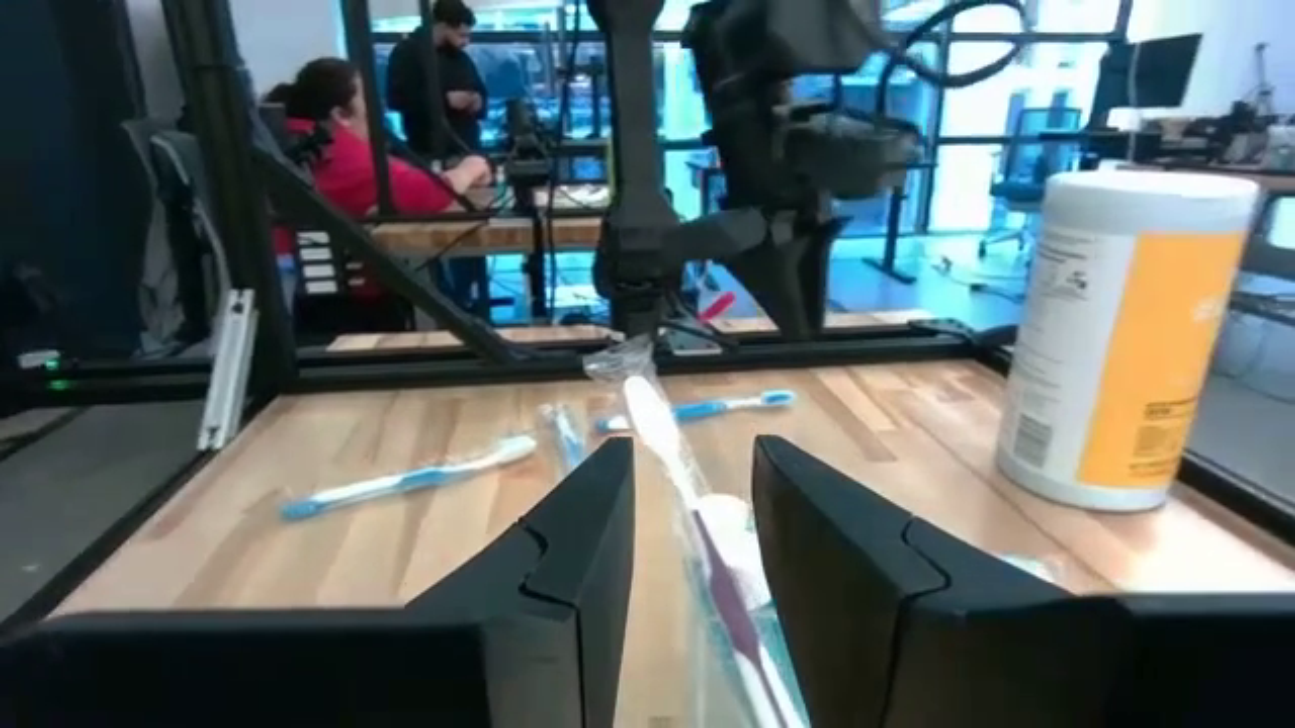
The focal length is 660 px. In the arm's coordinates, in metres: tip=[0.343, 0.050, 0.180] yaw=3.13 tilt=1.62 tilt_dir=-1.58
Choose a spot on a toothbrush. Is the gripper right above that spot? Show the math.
Toothbrush: pixel (514, 447)
Where the gripper would land: below the picture
Offset right in the picture: about -0.124 m
Offset up in the picture: about 0.377 m
Picture right, in the arm's axes = (cos(yaw), sin(yaw)) = (cos(3.13), sin(3.13)) = (-1.000, 0.012)
Picture up, in the arm's axes = (-sin(yaw), cos(yaw)) = (-0.012, -1.000)
Move = offset right * picture right + offset up * picture up = -0.124 * (-1.000, 0.012) + 0.377 * (-0.012, -1.000) = (0.119, -0.378) m
Target = tip + move = (0.343, 0.050) + (0.119, -0.378) = (0.462, -0.328) m
Distance to move = sqrt(0.119^2 + (-0.378)^2) = 0.396 m
Lined up (within 0.02 m)? 0.396 >= 0.02, so no
